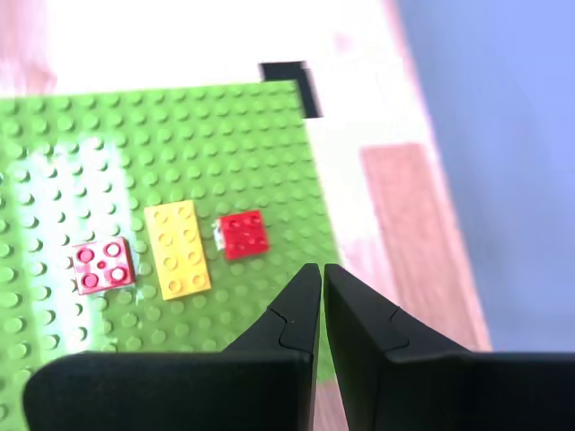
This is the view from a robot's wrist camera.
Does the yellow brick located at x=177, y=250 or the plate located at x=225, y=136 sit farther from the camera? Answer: The more distant is the plate.
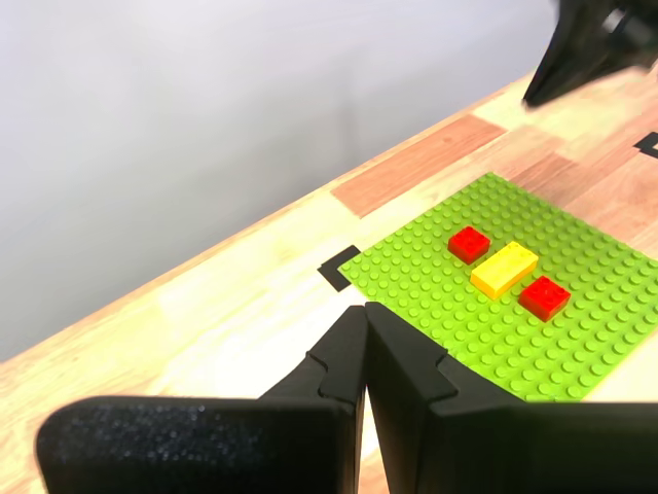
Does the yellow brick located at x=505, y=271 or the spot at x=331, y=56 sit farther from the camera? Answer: The more distant is the spot at x=331, y=56.
